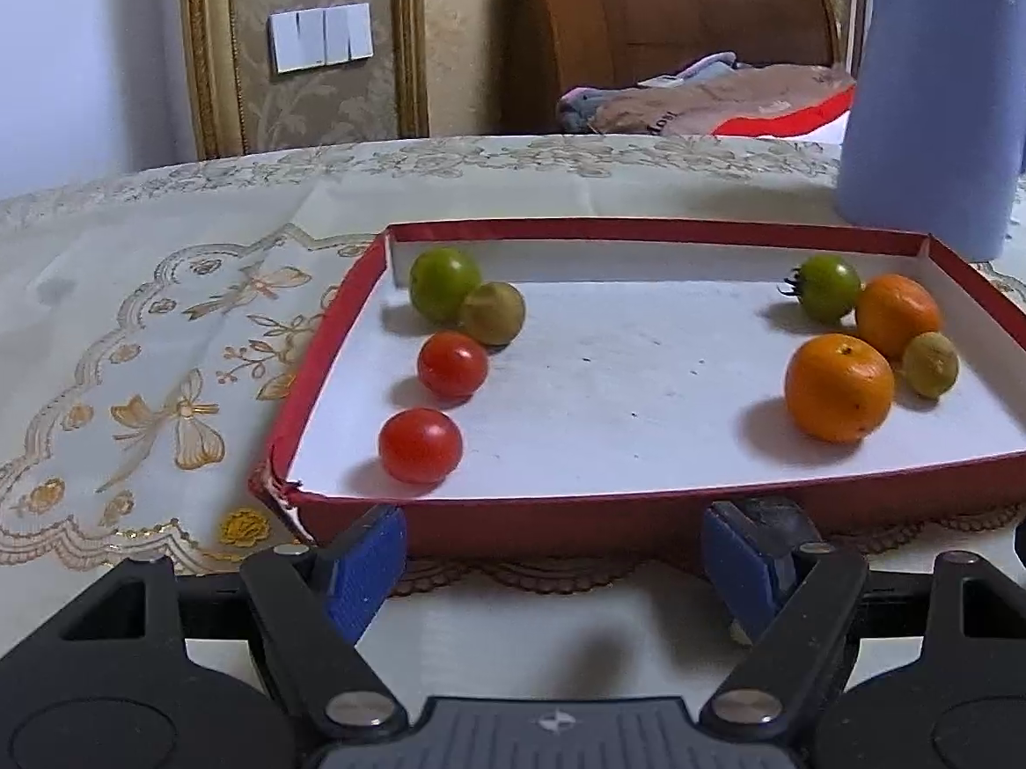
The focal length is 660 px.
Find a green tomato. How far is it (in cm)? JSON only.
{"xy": [441, 274], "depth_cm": 28.9}
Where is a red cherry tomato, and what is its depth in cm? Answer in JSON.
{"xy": [421, 444], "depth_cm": 20.5}
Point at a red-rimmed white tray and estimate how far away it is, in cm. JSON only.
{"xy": [632, 404], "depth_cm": 25.9}
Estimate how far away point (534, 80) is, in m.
1.17
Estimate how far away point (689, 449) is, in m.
0.24
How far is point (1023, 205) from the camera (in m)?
0.54
